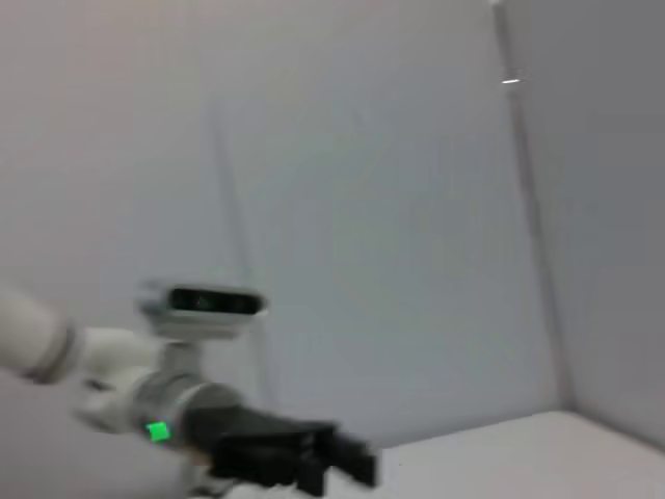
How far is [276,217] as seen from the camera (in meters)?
0.819

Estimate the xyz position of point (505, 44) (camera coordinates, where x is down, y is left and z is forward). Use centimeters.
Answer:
(-28.1, -22.6, 86.3)

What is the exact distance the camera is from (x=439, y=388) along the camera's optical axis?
0.869 m

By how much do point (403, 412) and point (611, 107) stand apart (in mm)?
461

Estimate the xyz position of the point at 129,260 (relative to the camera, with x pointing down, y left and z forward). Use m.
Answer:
(0.012, 0.259, 0.779)

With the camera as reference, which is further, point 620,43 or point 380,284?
point 380,284

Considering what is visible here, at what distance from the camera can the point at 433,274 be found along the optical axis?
34.12 inches

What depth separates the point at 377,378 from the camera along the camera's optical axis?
852 mm

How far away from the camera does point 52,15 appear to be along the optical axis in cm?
74.8

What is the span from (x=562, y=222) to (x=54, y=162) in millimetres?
630

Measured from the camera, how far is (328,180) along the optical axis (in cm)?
83.2

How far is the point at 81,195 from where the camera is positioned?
766 mm

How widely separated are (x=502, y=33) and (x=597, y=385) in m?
0.481

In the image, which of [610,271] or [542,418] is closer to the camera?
[610,271]

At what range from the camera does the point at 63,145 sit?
0.760 m

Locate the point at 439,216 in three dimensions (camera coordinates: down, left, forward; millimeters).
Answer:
(-47, -137, 866)

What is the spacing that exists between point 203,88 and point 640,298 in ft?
1.874

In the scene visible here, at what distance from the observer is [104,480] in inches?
30.48

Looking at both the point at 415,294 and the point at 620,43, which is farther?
the point at 415,294

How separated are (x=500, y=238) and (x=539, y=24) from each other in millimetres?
283

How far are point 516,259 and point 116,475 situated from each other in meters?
0.594
